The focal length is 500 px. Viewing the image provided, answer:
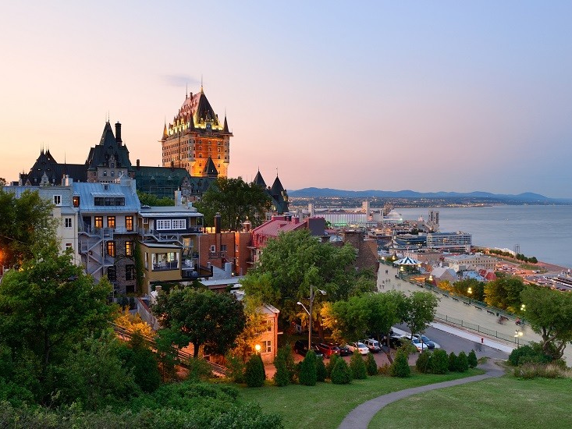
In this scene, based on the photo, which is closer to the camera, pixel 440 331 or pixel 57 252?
pixel 57 252

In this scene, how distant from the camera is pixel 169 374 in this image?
21.3 metres

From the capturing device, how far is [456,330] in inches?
1727

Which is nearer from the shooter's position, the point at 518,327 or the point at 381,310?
the point at 381,310

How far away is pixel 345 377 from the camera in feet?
77.3

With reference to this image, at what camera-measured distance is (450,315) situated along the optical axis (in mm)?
48762

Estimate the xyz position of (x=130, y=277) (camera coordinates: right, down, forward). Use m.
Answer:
(-11.61, 4.71, 37.72)

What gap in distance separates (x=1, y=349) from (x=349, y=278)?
941 inches

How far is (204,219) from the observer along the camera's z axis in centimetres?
6793

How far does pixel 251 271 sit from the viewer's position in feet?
121

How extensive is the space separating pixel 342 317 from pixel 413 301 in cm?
641

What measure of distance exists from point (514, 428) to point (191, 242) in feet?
105

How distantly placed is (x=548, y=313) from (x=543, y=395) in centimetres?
1274

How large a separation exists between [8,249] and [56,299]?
49.9 ft

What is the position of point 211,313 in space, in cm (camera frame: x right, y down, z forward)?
(-369, 493, 2497)

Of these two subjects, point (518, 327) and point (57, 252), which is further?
point (518, 327)

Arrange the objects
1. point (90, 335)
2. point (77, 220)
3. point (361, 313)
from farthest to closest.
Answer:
point (77, 220) → point (361, 313) → point (90, 335)

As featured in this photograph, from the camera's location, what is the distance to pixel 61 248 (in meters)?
34.3

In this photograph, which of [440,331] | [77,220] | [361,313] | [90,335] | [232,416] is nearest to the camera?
[232,416]

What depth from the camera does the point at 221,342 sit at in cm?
2507

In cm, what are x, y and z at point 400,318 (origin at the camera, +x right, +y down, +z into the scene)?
(776, 705, 3343)

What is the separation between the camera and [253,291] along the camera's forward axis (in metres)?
31.4

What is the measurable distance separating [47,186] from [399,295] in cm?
2661
